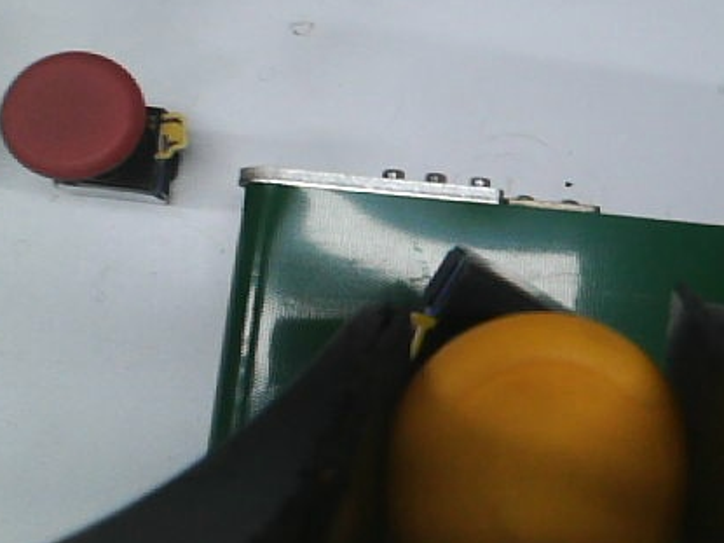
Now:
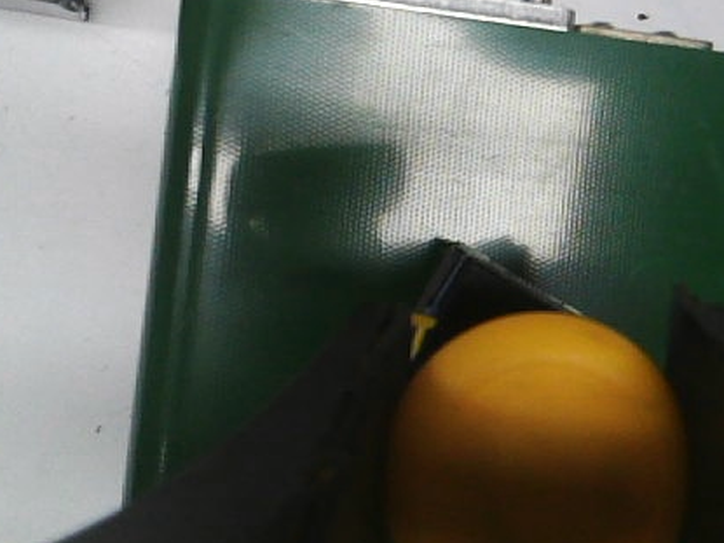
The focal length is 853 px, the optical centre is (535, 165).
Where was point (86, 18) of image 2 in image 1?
[167, 202]
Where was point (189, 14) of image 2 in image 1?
[249, 206]
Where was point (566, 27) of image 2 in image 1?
[498, 201]
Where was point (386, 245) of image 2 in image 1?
hidden
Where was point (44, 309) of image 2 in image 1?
[128, 416]
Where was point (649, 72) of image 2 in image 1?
[556, 231]
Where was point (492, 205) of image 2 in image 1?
hidden
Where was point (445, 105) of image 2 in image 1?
[418, 258]
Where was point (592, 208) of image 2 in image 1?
hidden
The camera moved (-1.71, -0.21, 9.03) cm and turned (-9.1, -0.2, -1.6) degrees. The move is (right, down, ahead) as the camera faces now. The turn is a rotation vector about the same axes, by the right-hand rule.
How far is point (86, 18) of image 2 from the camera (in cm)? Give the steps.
In image 1: (167, 202)
Lens distortion: small
Without the rotation = (167, 202) rotated by (9.1, 0.2, 1.6) degrees = (169, 56)
Disparity in x = 169 − 86 = 83 px
Pixels from centre = 169 − 535 = -366 px
Depth = (focal length × move right − pixels from centre × move ahead) ÷ disparity = (853 × (-1.71) − (-366) × 9.03) ÷ 83 = (-1458.63 − (-3304.98)) ÷ 83 = 1846.35 ÷ 83 = 22.2 cm
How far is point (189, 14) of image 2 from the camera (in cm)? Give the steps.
In image 1: (249, 206)
Lens distortion: small
Without the rotation = (249, 206) rotated by (9.1, 0.2, 1.6) degrees = (252, 62)
Disparity in x = 252 − 189 = 63 px
Pixels from centre = 252 − 535 = -283 px
Depth = (focal length × move right − pixels from centre × move ahead) ÷ disparity = (853 × (-1.71) − (-283) × 9.03) ÷ 63 = (-1458.63 − (-2555.49)) ÷ 63 = 1096.86 ÷ 63 = 17.4 cm
